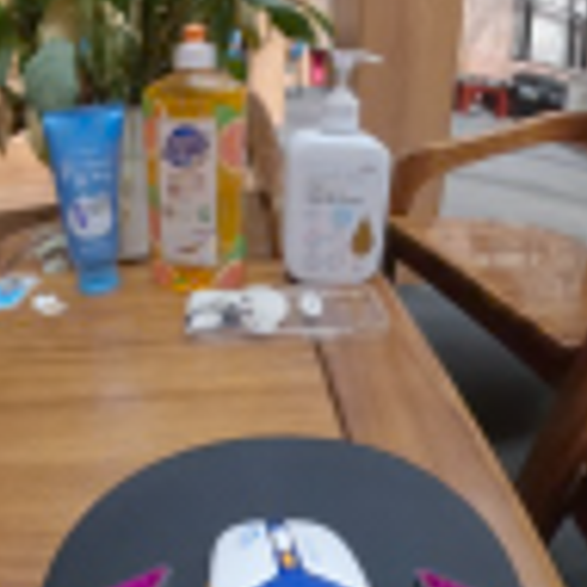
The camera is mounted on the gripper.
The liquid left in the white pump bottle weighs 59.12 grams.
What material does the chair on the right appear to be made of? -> Brown wood
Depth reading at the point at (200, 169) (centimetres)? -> Roughly 40.6 centimetres.
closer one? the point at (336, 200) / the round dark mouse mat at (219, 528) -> The nearer one is the round dark mouse mat.
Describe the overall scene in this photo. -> A wooden table holds a blue tube, a bottle of orange-yellow liquid, a white pump bottle and a clear tray with small white items. A dark rounded surface with a white and blue object on it is in the foreground. Green plants and a wooden chair can be seen around the table.
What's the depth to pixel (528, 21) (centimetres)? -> It's roughly 556.2 centimetres from the lens.
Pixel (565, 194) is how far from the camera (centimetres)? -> 327.1 centimetres or so.
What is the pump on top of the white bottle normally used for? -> It is pressed to dispense the liquid inside the bottle.
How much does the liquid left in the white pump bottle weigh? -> 59.12 grams
